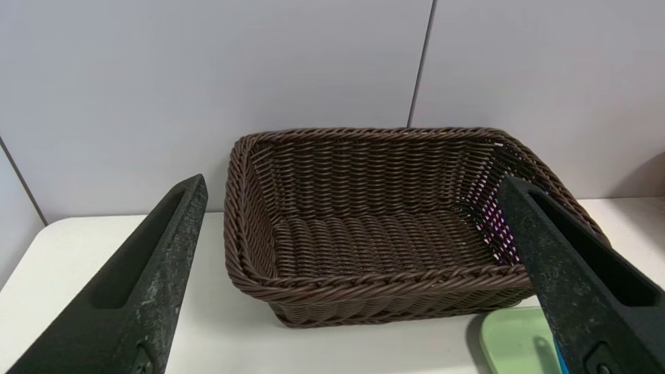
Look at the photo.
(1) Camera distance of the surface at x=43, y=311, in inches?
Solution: 13.4 inches
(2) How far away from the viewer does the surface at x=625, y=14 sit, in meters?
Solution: 0.381 meters
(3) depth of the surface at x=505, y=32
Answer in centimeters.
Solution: 37.7 centimeters
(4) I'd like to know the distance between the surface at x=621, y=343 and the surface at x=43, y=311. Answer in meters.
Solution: 0.423 meters
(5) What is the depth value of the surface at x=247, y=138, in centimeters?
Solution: 38.8 centimeters
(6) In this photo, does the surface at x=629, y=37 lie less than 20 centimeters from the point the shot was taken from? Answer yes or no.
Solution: no
